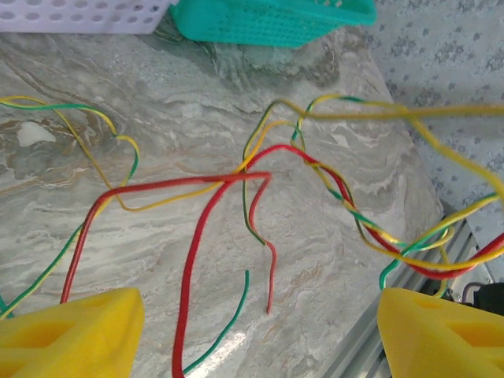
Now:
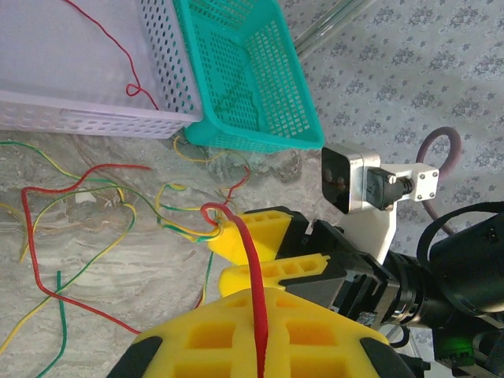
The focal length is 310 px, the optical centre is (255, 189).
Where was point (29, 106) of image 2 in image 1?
out of view
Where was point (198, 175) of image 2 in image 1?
[207, 85]
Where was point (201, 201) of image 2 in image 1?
[217, 122]
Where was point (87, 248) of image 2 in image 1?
[58, 214]
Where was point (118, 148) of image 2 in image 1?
[75, 53]
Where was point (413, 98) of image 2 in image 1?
out of view
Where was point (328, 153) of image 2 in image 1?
moved
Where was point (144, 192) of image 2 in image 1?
[131, 118]
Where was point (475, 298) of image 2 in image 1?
moved
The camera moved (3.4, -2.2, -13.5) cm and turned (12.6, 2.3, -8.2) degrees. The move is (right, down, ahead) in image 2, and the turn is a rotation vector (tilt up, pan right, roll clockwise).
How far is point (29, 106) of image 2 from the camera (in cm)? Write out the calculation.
In image 1: out of view, so can't triangulate
Depth by eye ≈ 27.7 cm
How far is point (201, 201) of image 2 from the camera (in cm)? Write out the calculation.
In image 1: (217, 122)
Lens distortion: small
Corrected for the turn = (217, 122) rotated by (-12.6, -2.3, 8.2) degrees = (210, 185)
Parallax in y = 185 - 201 = -16 px
Pixels from centre = 185 - 189 = -4 px
Depth = (focal length * move down - pixels from centre * move ahead) / parallax = (310 * (-2.2) - (-4) * (-13.5)) / (-16) = (-682 - 54) / (-16) = -736 / (-16) = 46.0 cm
